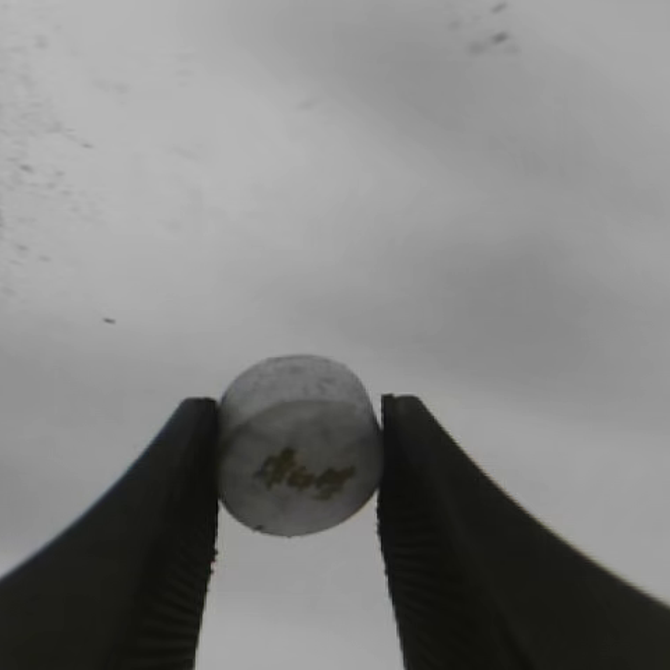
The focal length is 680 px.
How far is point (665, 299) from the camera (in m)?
0.243
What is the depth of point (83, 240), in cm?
23.2
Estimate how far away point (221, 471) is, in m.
0.111
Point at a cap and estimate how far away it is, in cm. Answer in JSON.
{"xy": [299, 444], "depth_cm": 10.8}
